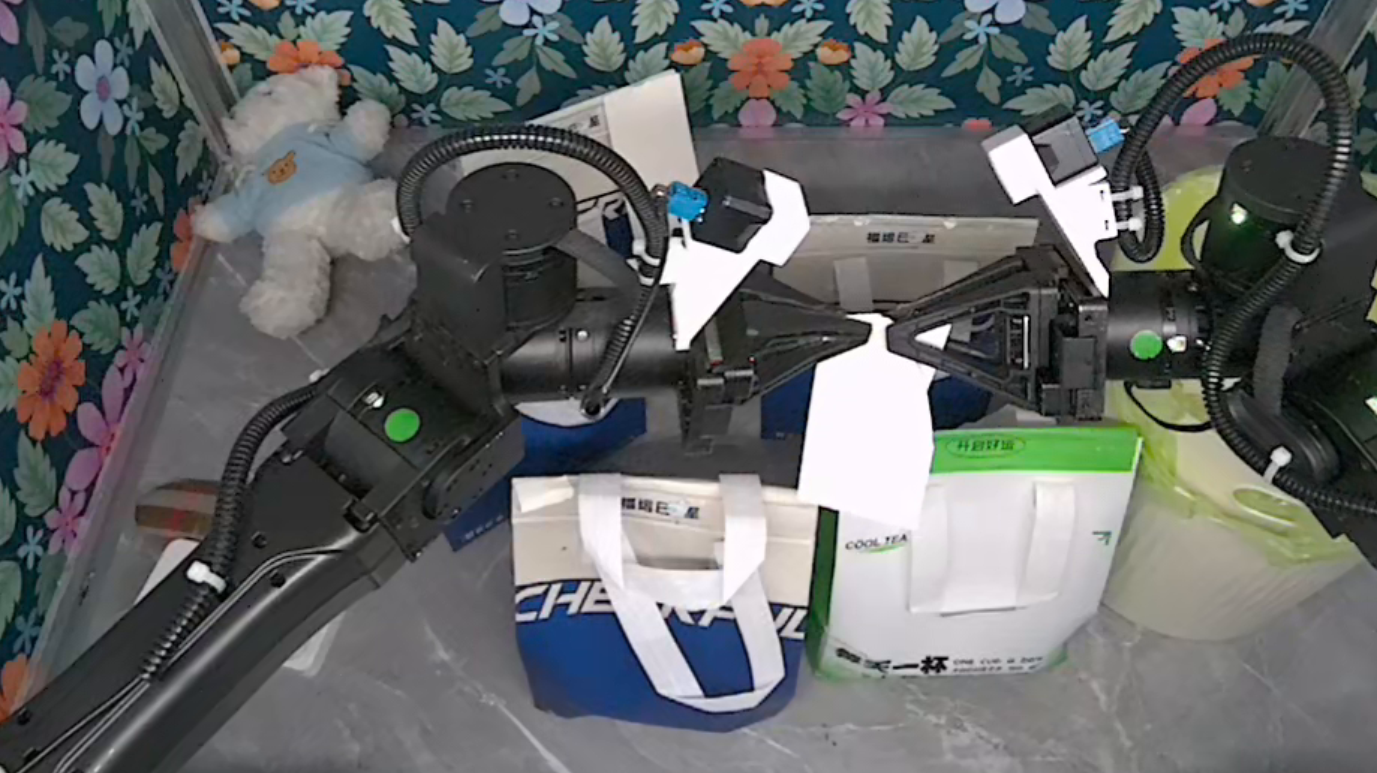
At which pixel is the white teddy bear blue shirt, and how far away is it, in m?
(300, 180), 1.064 m
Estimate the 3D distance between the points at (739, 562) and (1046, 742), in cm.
35.6
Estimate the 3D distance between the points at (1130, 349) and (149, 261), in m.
0.96
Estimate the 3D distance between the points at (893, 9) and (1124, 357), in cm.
67.0
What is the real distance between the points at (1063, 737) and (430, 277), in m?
0.65
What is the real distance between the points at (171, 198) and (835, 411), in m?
0.84
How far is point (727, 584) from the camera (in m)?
0.64
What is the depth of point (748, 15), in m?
1.14
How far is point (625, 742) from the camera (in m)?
0.83
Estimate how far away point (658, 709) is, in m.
0.71
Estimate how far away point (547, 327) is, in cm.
50.3
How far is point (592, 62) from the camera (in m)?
1.20
